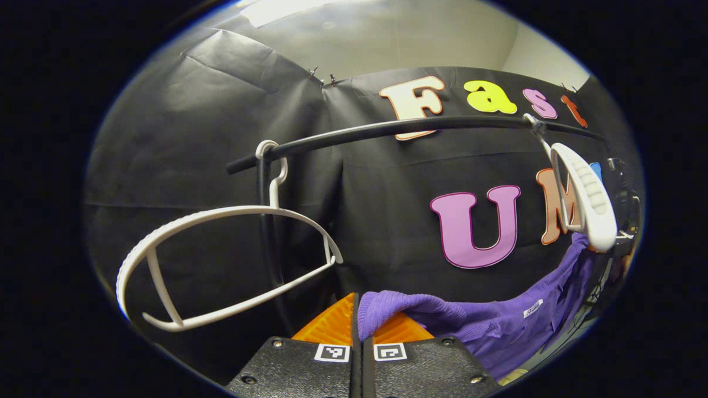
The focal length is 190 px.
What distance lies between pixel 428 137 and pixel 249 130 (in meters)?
0.517

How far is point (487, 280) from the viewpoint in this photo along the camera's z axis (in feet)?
1.386

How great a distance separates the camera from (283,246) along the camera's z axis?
365 mm

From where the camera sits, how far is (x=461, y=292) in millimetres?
439

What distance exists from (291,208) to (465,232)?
19.09 inches

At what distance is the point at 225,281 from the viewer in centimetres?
22.1

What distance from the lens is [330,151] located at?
0.569m

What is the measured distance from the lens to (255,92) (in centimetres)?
36.0

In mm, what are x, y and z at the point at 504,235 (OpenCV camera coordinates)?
(460, 123, 432)

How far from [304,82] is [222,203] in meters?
0.623

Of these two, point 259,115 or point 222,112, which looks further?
point 259,115

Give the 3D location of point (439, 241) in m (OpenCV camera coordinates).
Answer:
(0.253, 0.141, 0.499)

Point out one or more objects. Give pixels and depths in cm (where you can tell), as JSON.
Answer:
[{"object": "black rail", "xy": [397, 128], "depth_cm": 17.1}, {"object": "white hanger", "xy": [220, 256]}, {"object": "purple garment", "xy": [503, 327]}]

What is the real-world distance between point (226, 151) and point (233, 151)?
0.63 inches

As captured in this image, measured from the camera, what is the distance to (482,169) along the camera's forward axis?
482 millimetres

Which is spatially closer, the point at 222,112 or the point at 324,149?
the point at 222,112

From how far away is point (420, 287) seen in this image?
0.475m

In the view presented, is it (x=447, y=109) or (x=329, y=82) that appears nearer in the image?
(x=447, y=109)
